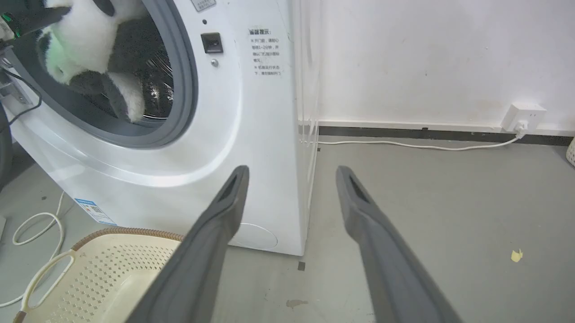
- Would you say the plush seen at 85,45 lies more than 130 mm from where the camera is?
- Yes
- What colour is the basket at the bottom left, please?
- Cream with a brown rim
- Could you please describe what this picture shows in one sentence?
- A gripper's two dark fingers point towards a white front-loading washing machine with a black-and-white plush toy at its open door, with a basket on the grey floor in front and a white cable plugged in by the wall.
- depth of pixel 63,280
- About 412 mm
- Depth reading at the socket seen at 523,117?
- About 697 mm
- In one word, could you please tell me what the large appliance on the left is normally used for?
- Laundry
